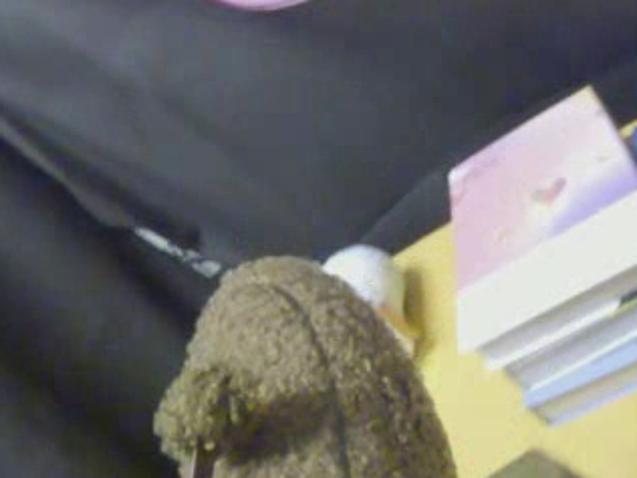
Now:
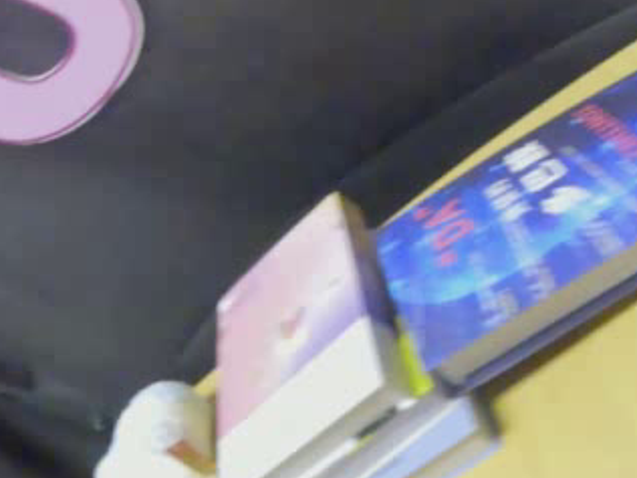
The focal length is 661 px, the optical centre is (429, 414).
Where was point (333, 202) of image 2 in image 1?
[582, 99]
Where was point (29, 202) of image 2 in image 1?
[243, 64]
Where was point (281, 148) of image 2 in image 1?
[505, 53]
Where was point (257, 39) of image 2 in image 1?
out of view
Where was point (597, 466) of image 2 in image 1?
out of view
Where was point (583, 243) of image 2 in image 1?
out of view
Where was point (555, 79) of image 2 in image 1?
out of view
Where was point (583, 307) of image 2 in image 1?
out of view
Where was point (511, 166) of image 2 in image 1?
out of view
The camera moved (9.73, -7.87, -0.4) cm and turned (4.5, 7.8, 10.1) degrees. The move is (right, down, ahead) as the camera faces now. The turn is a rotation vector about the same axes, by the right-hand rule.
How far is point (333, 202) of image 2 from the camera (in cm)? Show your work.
In image 1: (582, 99)
Lens distortion: too large to triangulate
Depth: about 52.9 cm
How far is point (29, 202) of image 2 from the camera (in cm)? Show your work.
In image 1: (243, 64)
Lens distortion: too large to triangulate
Depth: about 63.3 cm
